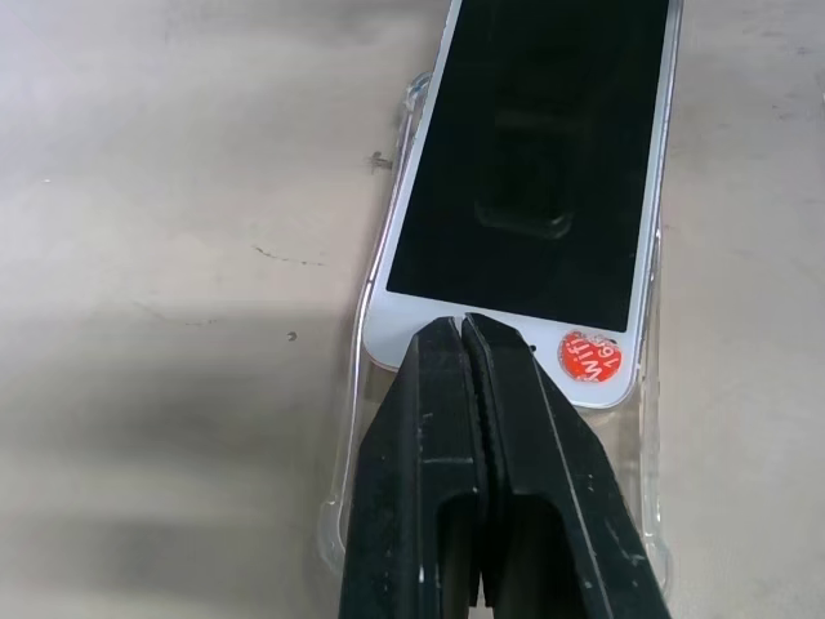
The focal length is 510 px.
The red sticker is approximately 0.012 m in width.
